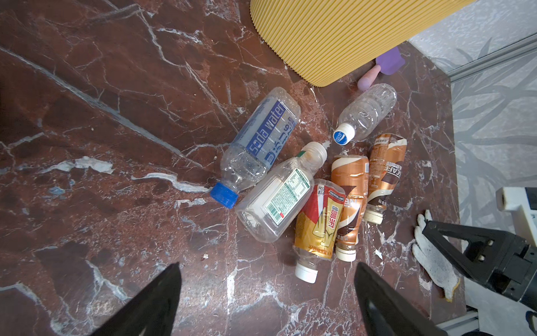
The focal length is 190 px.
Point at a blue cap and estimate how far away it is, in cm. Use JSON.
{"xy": [222, 194], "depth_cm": 22.3}
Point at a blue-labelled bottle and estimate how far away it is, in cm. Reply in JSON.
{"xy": [250, 155], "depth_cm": 22.7}
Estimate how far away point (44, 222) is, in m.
0.179
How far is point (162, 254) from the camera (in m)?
0.220
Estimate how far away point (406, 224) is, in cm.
44.9
